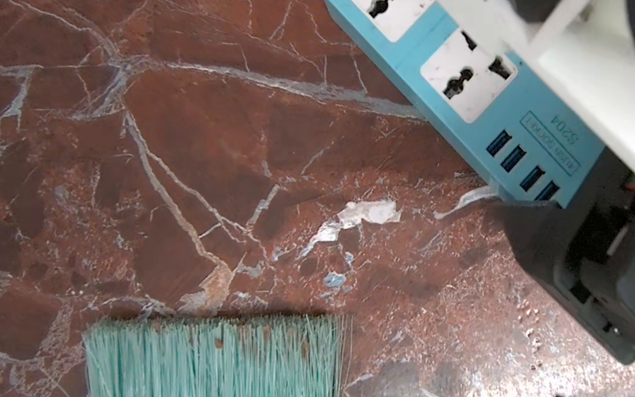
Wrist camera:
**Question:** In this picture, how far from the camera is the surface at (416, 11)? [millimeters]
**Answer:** It's about 190 mm away.

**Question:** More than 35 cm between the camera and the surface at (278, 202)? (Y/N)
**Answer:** N

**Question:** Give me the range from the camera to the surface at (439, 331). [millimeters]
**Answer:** It's roughly 219 mm from the lens.

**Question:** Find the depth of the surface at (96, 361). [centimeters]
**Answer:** Estimated at 24.6 cm.

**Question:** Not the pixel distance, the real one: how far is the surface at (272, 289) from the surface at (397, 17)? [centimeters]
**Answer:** About 14.2 cm apart.

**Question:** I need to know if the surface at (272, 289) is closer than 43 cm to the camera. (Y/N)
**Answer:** Y

